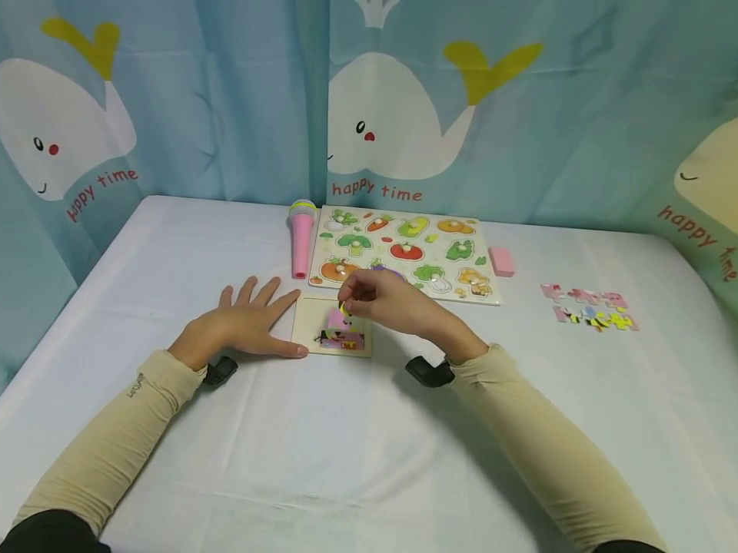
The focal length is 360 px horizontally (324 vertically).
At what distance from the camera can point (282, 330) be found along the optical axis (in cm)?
50.1

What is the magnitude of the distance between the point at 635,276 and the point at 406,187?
42.2 cm

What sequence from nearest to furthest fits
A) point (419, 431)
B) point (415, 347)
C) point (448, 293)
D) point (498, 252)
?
point (419, 431) → point (415, 347) → point (448, 293) → point (498, 252)

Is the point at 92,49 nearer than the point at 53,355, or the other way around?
the point at 53,355

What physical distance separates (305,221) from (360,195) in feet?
0.462

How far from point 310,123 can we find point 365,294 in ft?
1.052

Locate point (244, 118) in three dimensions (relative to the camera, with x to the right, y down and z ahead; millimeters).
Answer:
(-198, -282, 559)

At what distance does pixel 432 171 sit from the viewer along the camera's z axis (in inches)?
25.63

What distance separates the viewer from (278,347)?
1.515ft

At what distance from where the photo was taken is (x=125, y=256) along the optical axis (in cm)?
54.8

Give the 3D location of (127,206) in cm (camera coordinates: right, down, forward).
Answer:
(-49.0, -15.9, 67.4)

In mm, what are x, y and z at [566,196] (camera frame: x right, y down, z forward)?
(351, -162, 737)

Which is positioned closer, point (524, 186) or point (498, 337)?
point (498, 337)

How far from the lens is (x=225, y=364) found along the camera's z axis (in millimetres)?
434

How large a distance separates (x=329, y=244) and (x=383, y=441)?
35.8cm

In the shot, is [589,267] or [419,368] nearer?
[419,368]

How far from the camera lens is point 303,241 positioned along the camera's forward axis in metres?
0.615

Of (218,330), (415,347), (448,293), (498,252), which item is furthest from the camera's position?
(498,252)

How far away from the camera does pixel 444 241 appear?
2.244 ft

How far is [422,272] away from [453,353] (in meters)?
0.242

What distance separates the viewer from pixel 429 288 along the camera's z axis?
598mm

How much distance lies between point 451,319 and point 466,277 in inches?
9.43

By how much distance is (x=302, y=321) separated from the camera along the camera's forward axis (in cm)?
52.2
